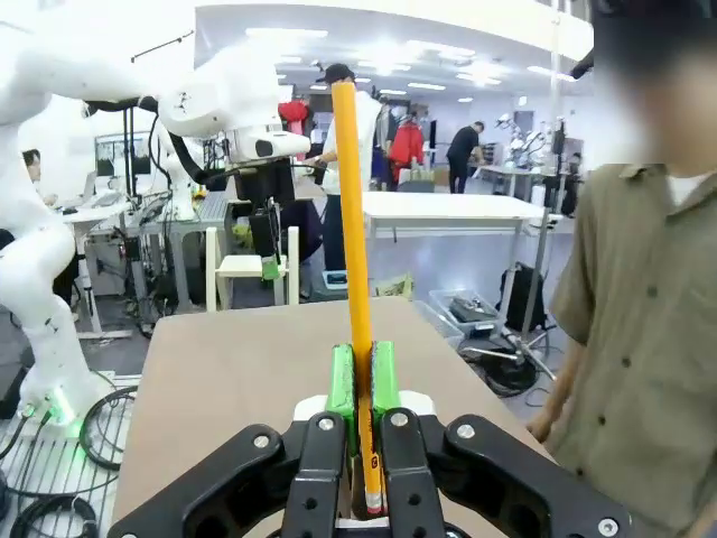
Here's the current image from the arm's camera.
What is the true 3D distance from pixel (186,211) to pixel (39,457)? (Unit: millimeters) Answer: about 1855 mm
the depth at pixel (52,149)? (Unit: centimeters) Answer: about 280.1 cm
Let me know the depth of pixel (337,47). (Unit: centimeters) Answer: about 502.2 cm
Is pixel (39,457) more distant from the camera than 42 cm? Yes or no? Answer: yes
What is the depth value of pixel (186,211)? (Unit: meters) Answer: about 2.211 m
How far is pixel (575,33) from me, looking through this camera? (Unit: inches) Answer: about 150.9 in
